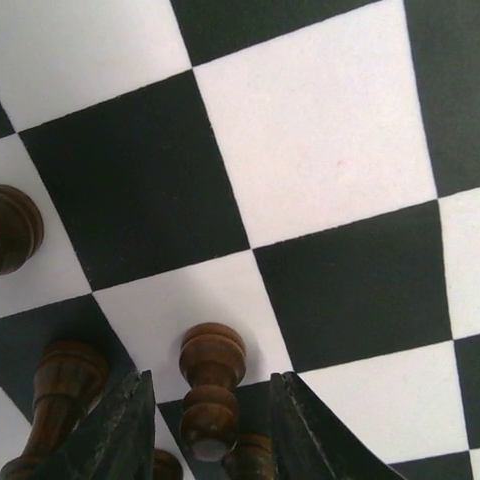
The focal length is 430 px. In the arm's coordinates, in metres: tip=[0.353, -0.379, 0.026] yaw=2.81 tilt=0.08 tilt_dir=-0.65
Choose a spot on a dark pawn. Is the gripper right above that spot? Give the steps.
Dark pawn: at (212, 361)
Going straight down, the gripper lands at: (211, 395)
Offset right in the picture: about 0.000 m
Offset up in the picture: about 0.006 m
Picture right, in the arm's axes = (cos(yaw), sin(yaw)) = (cos(2.81), sin(2.81)) = (-0.946, 0.326)
Picture up, in the arm's axes = (-sin(yaw), cos(yaw)) = (-0.326, -0.946)
Move = offset right * picture right + offset up * picture up = 0.000 * (-0.946, 0.326) + 0.006 * (-0.326, -0.946) = (-0.002, -0.006) m
Goal = tip + move = (0.353, -0.379) + (-0.002, -0.006) = (0.351, -0.385) m
Length of the move = sqrt((-0.002)^2 + (-0.006)^2) = 0.006 m
Lined up (within 0.02 m)? 0.006 < 0.02, so yes
